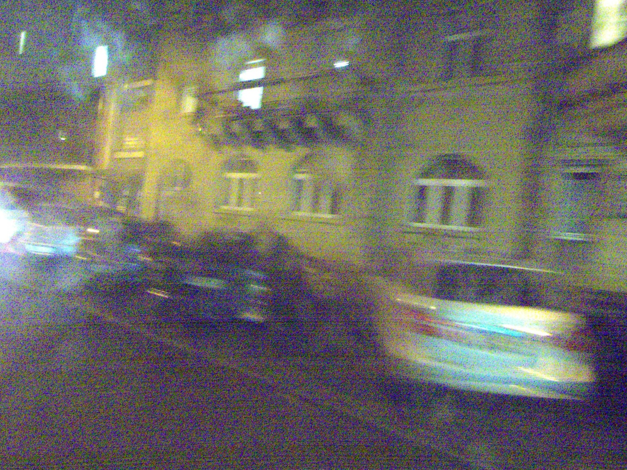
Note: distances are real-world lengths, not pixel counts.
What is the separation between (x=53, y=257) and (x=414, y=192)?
29.5ft

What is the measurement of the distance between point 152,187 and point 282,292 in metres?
13.2

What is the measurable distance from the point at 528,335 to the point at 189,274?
159 inches

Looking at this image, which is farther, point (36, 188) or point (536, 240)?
point (36, 188)

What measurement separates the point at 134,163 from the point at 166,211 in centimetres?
340

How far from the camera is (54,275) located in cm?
891

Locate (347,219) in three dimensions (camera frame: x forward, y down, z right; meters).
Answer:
(11.00, -0.42, 0.99)

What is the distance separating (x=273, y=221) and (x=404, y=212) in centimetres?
435

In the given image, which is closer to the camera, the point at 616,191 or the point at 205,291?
the point at 205,291

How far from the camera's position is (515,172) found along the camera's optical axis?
8.94 metres

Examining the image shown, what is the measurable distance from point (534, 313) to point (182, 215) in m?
15.2

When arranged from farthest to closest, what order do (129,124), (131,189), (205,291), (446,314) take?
1. (131,189)
2. (129,124)
3. (205,291)
4. (446,314)

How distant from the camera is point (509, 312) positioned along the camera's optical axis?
334 centimetres

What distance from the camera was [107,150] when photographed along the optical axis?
64.8 ft

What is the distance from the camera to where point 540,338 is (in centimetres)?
334

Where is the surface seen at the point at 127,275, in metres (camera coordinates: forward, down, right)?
(7.12, 0.70, -3.35)

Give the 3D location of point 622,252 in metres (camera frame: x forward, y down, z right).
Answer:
(7.65, 0.33, 6.36)

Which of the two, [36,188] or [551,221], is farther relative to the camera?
[36,188]

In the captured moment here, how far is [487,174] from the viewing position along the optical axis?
9491mm

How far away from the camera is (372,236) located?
35.0ft

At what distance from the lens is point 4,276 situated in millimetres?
8321

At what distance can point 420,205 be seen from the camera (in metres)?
10.7

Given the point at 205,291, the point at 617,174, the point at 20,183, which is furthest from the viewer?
the point at 20,183
